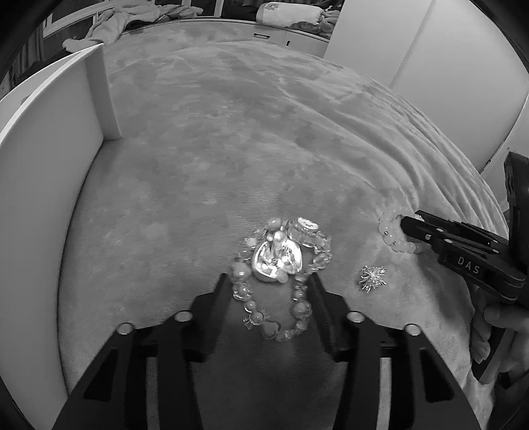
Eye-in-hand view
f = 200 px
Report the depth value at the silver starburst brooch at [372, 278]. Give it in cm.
Close to 12.5 centimetres.
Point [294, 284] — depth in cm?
Roughly 11.6 centimetres from the viewpoint.
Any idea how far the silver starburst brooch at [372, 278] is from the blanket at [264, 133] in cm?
Roughly 15.5 centimetres in a straight line.
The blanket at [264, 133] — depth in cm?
17.7 centimetres from the camera.
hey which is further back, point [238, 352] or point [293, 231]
My answer is point [293, 231].
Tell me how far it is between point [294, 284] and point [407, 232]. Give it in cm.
Close to 12.0 centimetres.
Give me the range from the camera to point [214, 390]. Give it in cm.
Somewhere near 7.8 centimetres.
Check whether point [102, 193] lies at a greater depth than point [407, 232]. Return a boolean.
False
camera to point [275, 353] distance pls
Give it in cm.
Its depth is about 9.5 centimetres.
